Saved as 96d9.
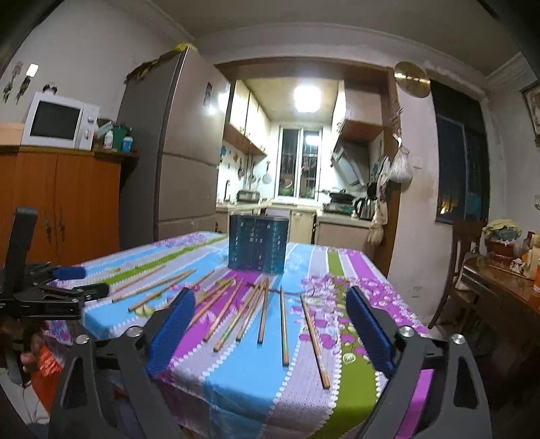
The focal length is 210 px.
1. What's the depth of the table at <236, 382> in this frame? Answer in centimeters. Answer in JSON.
{"answer_cm": 17.0}
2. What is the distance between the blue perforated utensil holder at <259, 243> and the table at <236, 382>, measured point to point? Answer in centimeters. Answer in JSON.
{"answer_cm": 35.1}
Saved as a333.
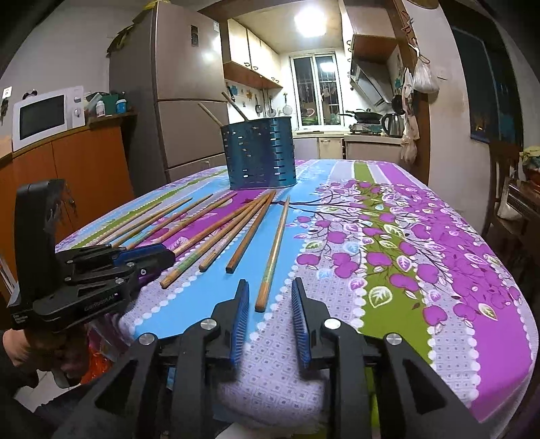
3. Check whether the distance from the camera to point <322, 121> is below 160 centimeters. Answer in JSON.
{"answer": false}
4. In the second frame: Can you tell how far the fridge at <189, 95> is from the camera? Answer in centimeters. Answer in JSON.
{"answer_cm": 88.1}
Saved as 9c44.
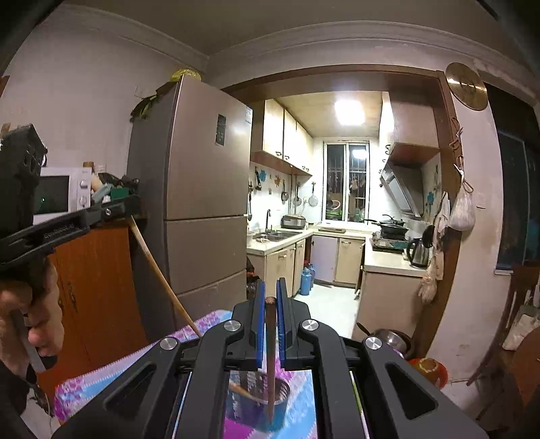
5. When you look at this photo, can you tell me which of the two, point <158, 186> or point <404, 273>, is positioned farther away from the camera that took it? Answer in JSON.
{"answer": "point <404, 273>"}
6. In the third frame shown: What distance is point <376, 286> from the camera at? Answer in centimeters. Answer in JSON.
{"answer_cm": 130.3}
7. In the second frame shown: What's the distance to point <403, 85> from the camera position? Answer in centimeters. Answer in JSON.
{"answer_cm": 90.6}
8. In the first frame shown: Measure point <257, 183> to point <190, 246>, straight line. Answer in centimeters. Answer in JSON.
{"answer_cm": 309.8}
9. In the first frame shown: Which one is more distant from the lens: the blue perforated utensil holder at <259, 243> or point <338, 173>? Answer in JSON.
{"answer": "point <338, 173>"}
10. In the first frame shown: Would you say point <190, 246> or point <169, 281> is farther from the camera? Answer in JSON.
{"answer": "point <190, 246>"}
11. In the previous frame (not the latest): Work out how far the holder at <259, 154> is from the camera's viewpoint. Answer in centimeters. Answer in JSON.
{"answer_cm": 38.2}
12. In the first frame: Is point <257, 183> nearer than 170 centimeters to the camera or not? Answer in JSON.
{"answer": false}
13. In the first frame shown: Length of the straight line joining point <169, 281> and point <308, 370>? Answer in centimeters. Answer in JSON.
{"answer_cm": 32.9}
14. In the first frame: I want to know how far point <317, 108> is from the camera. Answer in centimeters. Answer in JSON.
{"answer_cm": 269.4}
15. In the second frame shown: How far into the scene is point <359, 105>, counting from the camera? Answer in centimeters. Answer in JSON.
{"answer_cm": 263.8}
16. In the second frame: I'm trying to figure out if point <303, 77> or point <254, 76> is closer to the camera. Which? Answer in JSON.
{"answer": "point <254, 76>"}
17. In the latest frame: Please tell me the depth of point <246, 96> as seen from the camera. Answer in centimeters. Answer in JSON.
{"answer_cm": 146.5}
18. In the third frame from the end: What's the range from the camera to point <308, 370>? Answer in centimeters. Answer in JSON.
{"answer_cm": 19.5}
